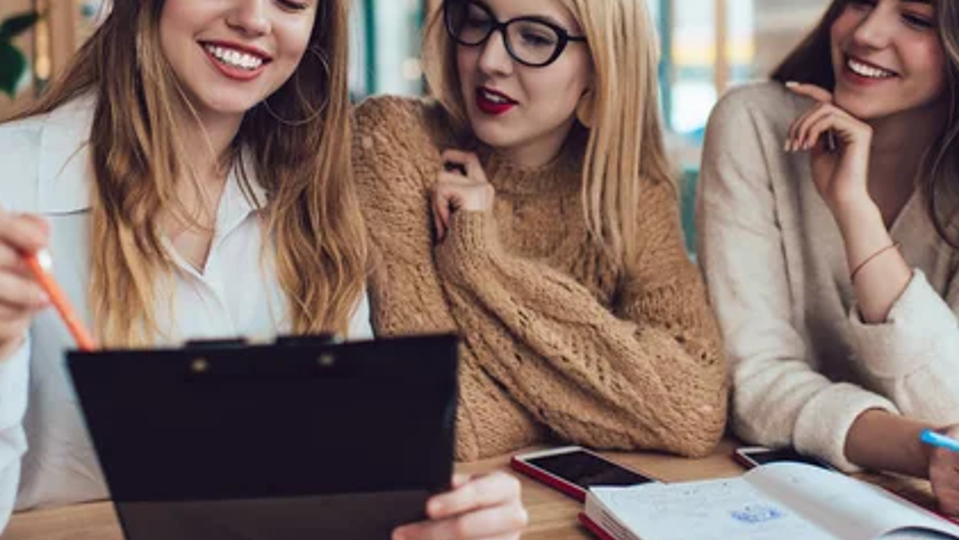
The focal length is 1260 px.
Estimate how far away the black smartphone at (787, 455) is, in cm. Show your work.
Opposite edges: (736, 463), (825, 463)
Physical size parallel to the image plane ≈ 11.8 cm
Size in pixels = 825 - 736 = 89 px
Distance from the camera = focal length · physical size / size in pixels = 1260 · 11.8 / 89 = 167.1 cm
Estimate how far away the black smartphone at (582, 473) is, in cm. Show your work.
Opposite edges: (510, 461), (655, 480)
Physical size parallel to the image plane ≈ 18.4 cm
Size in pixels = √((655 - 510)² + (480 - 461)²) = 146 px
Distance from the camera = focal length · physical size / size in pixels = 1260 · 18.4 / 146 = 158.8 cm
